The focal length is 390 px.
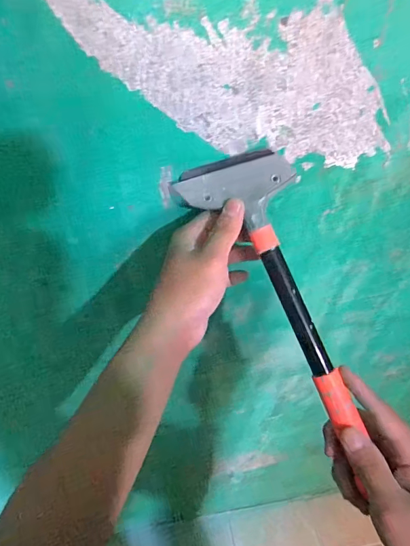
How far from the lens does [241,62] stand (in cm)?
28.8

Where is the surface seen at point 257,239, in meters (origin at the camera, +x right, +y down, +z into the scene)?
(0.046, -0.030, 0.337)

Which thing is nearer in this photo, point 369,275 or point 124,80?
point 124,80

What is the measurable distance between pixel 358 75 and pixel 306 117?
0.05 metres

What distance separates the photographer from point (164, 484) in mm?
1354

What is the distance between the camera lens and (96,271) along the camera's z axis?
415mm

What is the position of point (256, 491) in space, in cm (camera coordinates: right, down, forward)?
(17.9, 75.5, 133.6)

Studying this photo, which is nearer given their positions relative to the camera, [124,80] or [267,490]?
[124,80]

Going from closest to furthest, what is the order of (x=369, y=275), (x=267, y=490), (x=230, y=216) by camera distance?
(x=230, y=216), (x=369, y=275), (x=267, y=490)

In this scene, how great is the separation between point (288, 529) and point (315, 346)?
127.4 cm

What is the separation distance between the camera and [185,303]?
0.31 m

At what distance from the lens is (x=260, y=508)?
1336mm

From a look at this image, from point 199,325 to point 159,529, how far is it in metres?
1.32

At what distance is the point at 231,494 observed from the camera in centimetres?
133.4

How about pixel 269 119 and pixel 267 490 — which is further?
pixel 267 490

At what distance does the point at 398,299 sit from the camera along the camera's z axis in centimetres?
57.1

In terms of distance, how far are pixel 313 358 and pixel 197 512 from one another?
4.123 feet

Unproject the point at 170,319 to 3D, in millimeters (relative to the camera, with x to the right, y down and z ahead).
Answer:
(-27, 36, 305)

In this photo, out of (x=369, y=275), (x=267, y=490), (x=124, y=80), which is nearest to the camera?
(x=124, y=80)

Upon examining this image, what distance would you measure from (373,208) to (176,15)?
0.29 m

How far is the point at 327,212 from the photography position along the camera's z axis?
42.1 centimetres

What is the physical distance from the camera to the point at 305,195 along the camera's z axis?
397 mm

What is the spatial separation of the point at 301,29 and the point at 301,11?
1.2 cm
